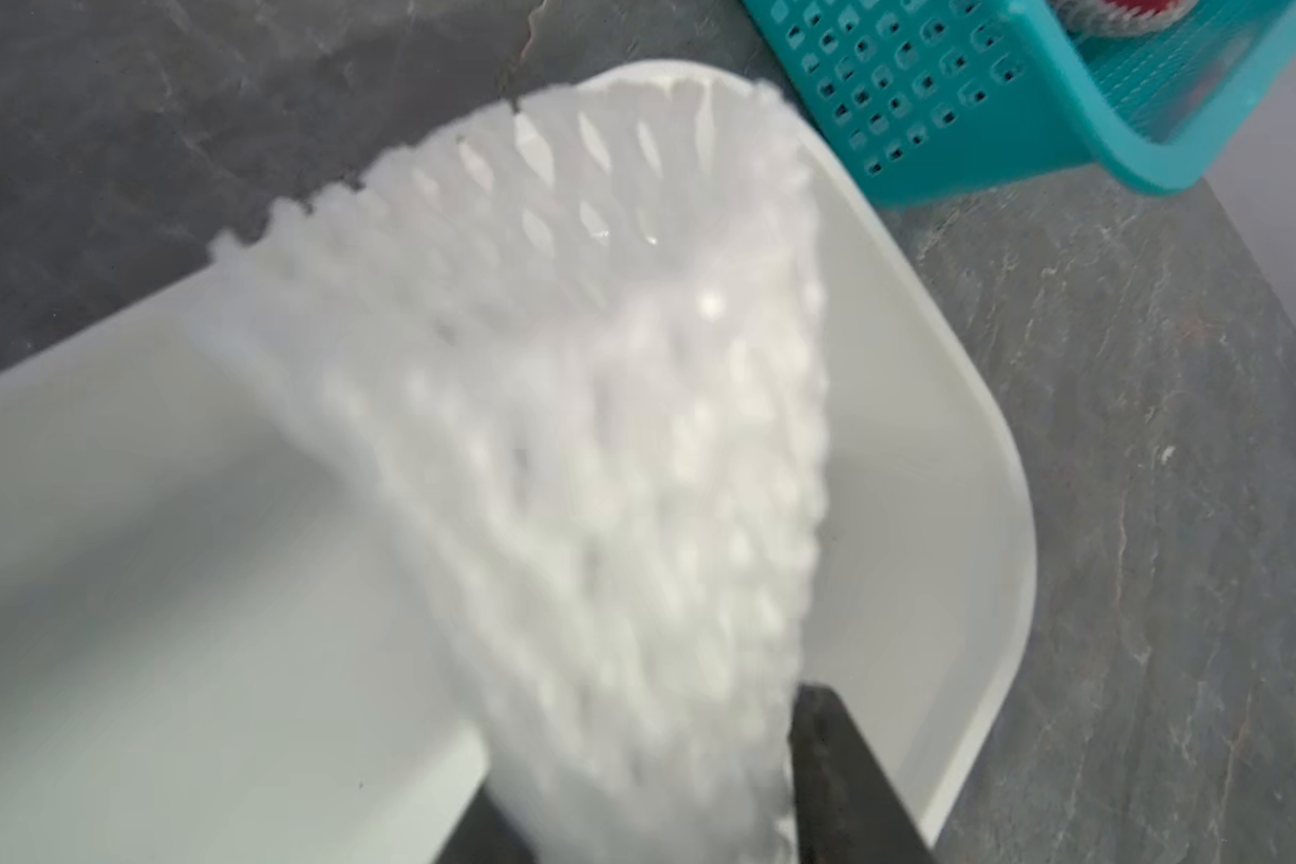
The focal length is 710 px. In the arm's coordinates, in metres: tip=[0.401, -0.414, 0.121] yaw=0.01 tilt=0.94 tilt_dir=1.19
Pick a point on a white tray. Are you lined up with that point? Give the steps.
White tray: pixel (52, 711)
Going straight down, the gripper lands at: (486, 686)
Error right in the image ≈ -0.084 m
Error up in the image ≈ -0.001 m
Image right, in the arm's axes = (cos(yaw), sin(yaw)) = (cos(0.01), sin(0.01)) = (1.000, 0.010)
Image up, in the arm's axes = (-sin(yaw), cos(yaw)) = (-0.010, 1.000)
Move = error right × image right + error up × image up = -0.084 × (1.000, 0.010) + (-0.001) × (-0.010, 1.000) = (-0.084, -0.002) m
New position = tip + move = (0.401, -0.414) + (-0.084, -0.002) = (0.317, -0.416) m
Distance to move = √((-0.084)² + (-0.002)²) = 0.084 m
Lined up (within 0.02 m)? 0.084 ≥ 0.02, so no
